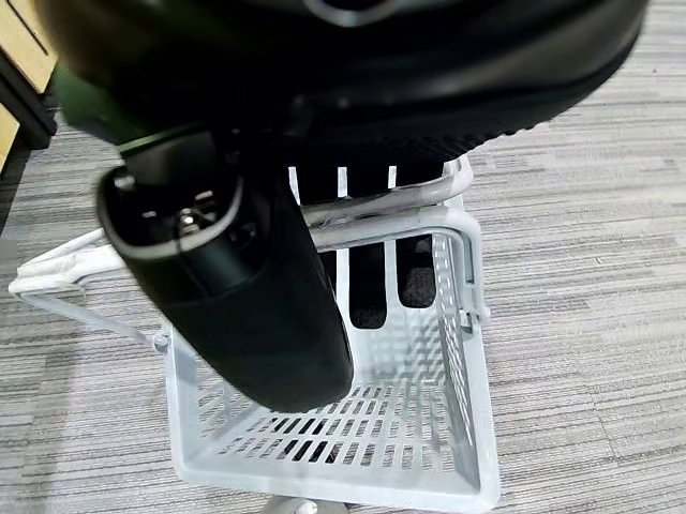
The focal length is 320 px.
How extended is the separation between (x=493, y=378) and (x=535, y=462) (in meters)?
0.140

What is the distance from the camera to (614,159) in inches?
33.10

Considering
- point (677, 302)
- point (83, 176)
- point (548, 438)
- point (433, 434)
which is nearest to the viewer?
point (433, 434)

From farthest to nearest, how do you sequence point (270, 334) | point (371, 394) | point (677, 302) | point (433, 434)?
point (677, 302) → point (371, 394) → point (433, 434) → point (270, 334)

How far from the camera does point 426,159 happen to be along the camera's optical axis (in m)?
0.079

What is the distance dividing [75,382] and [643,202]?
127.6 centimetres

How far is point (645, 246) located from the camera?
72.1 cm

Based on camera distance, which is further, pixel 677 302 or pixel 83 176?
pixel 83 176

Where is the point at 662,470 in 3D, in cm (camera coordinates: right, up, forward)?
(53.7, -34.4, 52.6)

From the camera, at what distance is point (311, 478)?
0.865ft

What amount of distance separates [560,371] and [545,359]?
3.1cm

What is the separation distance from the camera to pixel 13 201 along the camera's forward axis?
29.11 inches

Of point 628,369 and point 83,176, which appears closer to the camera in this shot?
point 628,369

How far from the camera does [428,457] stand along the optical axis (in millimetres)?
281

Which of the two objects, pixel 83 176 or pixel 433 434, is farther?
pixel 83 176

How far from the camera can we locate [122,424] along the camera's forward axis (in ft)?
1.812

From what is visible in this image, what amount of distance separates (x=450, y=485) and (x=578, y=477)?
1.521 feet

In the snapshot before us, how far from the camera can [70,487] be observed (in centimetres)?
50.9

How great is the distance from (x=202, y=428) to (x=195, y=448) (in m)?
0.015

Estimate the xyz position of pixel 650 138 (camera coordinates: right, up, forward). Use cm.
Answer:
(84.4, 34.9, 87.9)

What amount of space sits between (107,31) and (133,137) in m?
0.018

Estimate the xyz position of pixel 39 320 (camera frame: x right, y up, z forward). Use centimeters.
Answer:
(-59.1, -10.7, 62.5)

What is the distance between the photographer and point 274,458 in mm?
280
